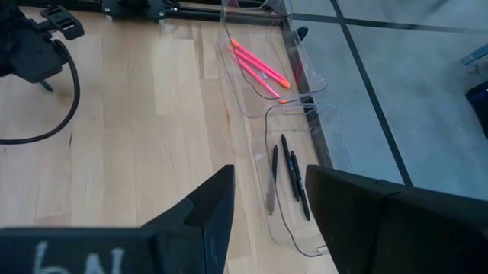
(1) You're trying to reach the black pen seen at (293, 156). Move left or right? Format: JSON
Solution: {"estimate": "right"}
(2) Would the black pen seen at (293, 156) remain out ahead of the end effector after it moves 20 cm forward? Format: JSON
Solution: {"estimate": true}
